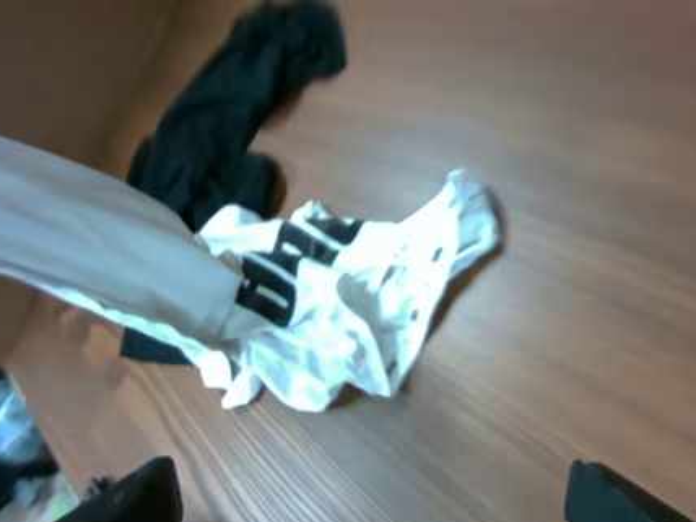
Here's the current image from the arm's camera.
How far ahead, along the approach direction, is the white garment near (x=298, y=295) from the gripper fingers? No need to be exact. Spell it out.

Three hundred ninety millimetres.

how far left or right do the fingers have to go to be in line with the white garment near (x=298, y=295)
No need to be exact. Spell it out.

Eighty-seven millimetres to the left.

